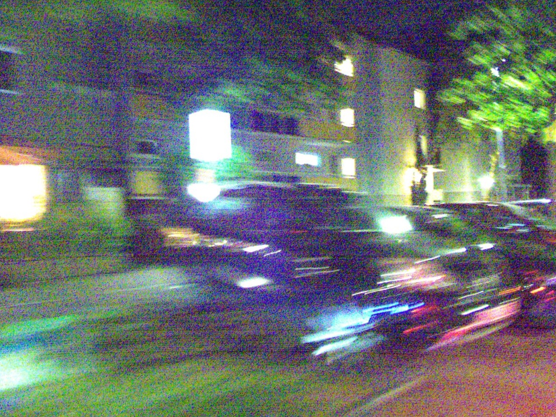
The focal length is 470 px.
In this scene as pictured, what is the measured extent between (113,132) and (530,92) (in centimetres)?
1183

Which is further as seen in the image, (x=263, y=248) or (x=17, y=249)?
(x=17, y=249)

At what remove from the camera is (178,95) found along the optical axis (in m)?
13.7

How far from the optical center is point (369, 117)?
2681 centimetres

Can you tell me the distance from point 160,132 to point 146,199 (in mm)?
2713

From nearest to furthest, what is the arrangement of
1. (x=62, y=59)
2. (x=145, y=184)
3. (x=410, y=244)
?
(x=62, y=59) < (x=410, y=244) < (x=145, y=184)

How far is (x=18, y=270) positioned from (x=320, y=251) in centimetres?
653

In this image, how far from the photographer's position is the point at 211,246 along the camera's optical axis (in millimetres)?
5819

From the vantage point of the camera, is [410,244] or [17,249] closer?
[410,244]

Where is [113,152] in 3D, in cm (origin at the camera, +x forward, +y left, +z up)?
(1511, 546, 178)

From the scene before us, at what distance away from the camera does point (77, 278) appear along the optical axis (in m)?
8.77

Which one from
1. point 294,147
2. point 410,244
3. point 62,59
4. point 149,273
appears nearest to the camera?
point 62,59

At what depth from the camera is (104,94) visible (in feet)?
49.1

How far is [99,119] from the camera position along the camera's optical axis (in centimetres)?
1471

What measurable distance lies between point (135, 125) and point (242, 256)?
13974mm

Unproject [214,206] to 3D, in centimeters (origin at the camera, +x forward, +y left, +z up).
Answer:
(622, 85, 3)

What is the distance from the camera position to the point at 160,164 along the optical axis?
12643mm

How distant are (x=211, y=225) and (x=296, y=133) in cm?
1721

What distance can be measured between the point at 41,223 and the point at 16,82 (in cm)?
639

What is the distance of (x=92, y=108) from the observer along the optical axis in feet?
48.0

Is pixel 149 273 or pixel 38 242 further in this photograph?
pixel 149 273

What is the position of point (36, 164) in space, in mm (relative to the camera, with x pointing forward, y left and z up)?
(13433, 7225, 1257)

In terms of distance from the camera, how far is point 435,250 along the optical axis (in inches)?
163
